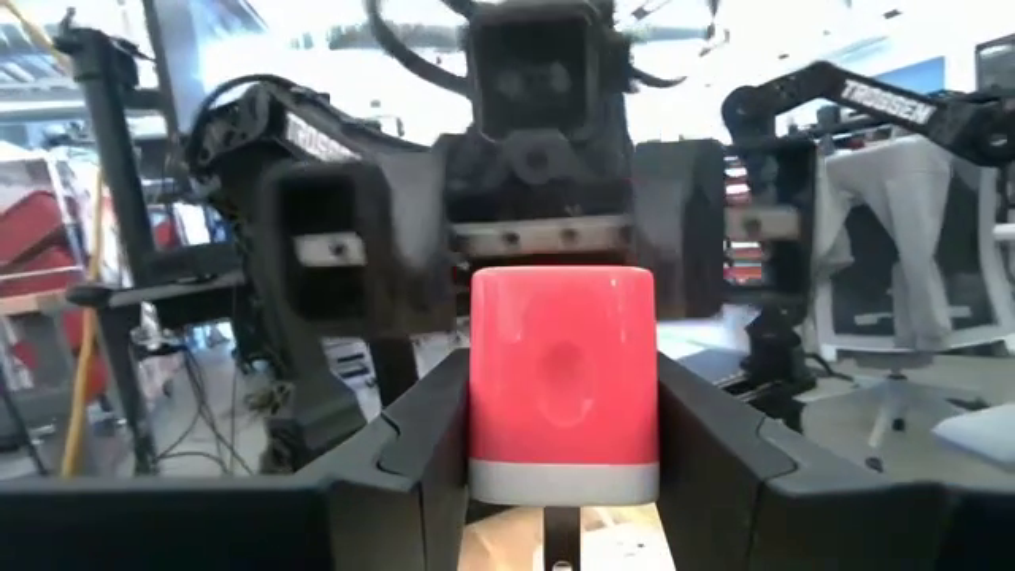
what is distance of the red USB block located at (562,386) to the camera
approximately 8.5 cm
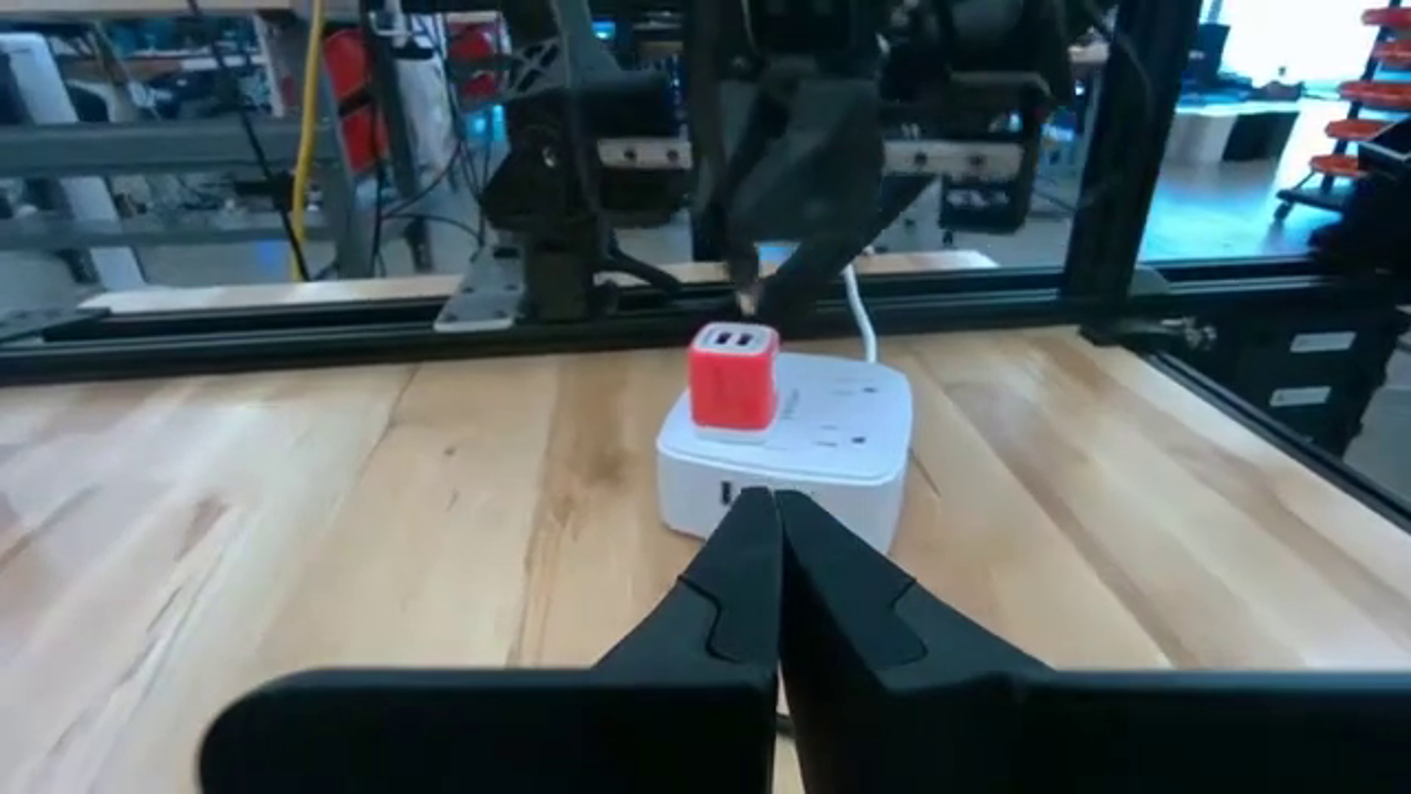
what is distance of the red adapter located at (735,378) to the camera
approximately 27.3 cm
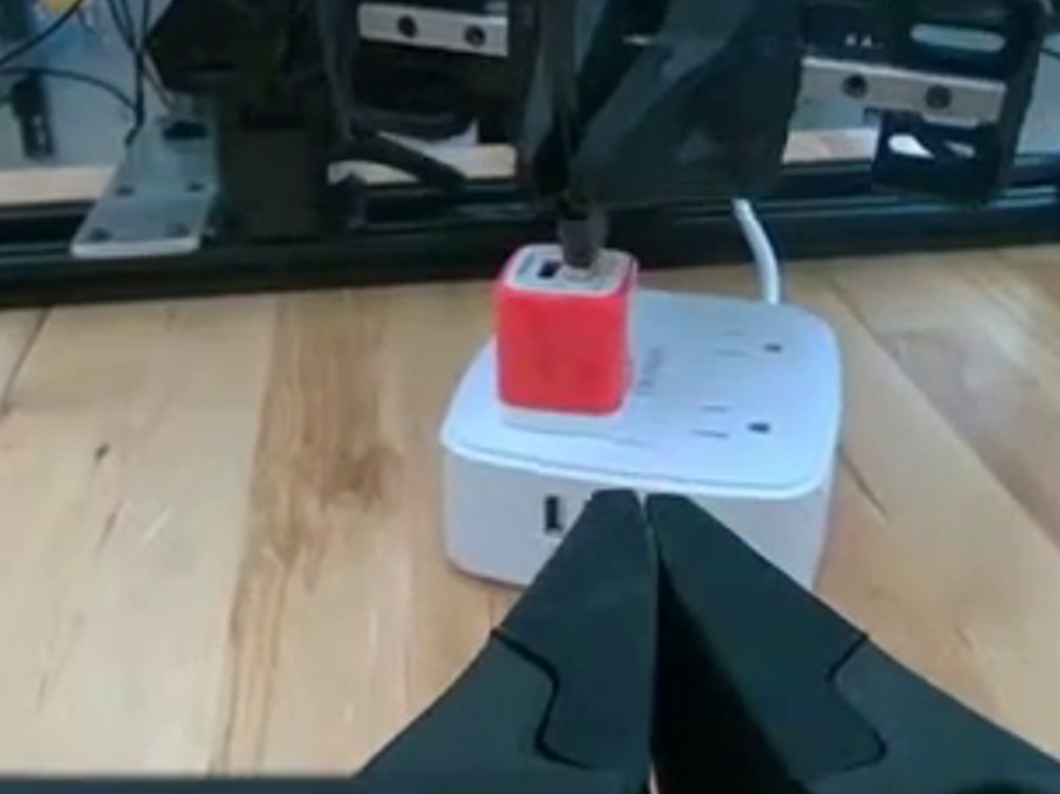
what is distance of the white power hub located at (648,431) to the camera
approximately 27.5 cm
